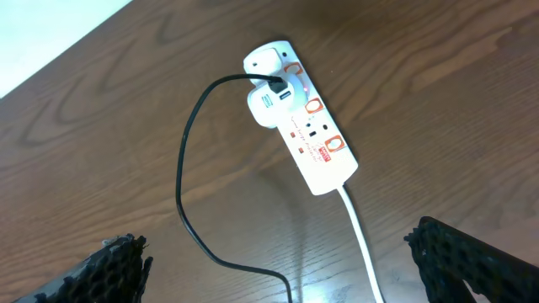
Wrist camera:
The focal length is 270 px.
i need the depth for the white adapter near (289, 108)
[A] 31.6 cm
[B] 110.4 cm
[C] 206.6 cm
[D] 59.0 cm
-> [A] 31.6 cm
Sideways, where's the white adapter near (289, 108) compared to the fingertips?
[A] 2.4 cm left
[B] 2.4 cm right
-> [B] 2.4 cm right
